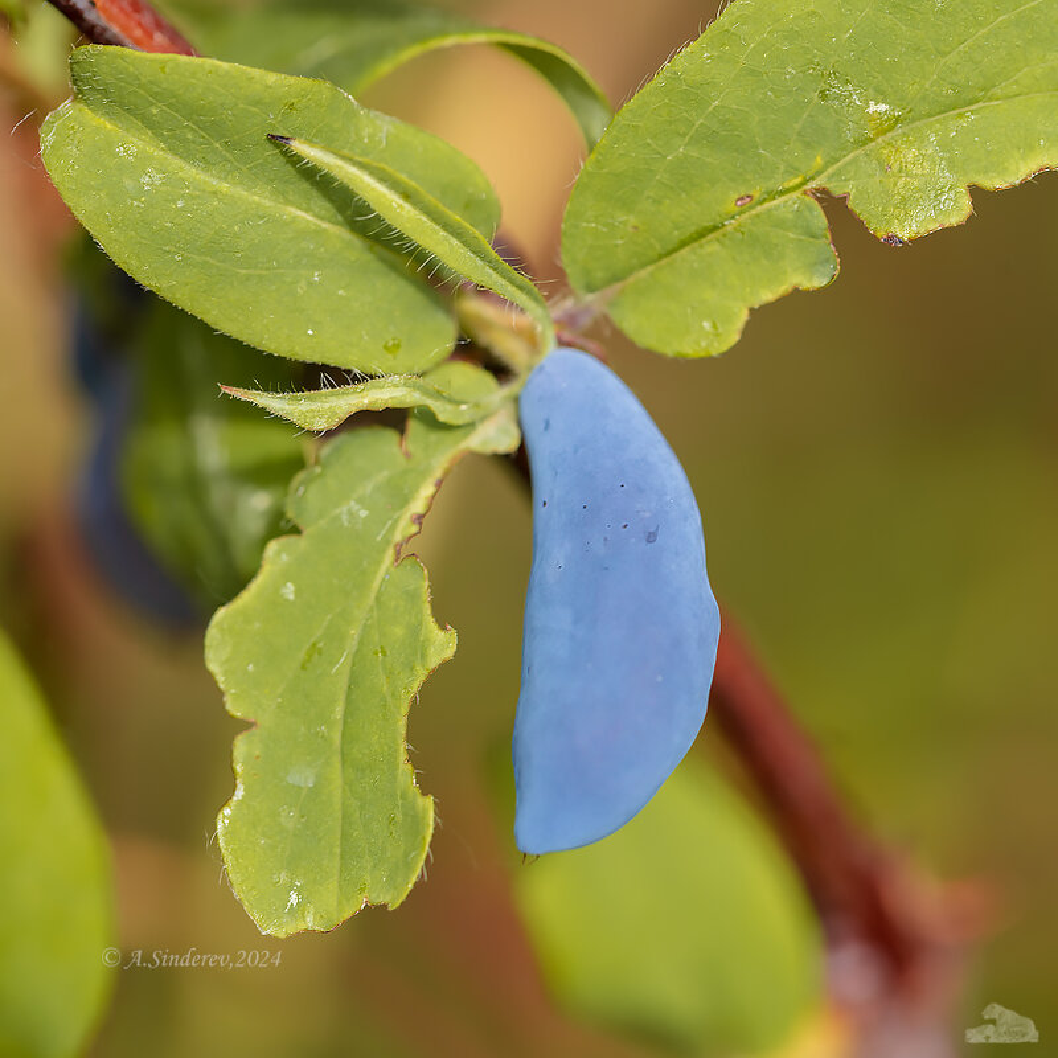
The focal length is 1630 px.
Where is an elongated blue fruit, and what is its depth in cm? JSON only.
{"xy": [605, 607], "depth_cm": 7.7}
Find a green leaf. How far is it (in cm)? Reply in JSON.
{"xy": [337, 677], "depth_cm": 8.5}
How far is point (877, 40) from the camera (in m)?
0.08
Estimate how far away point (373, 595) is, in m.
0.09
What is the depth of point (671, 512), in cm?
7.9
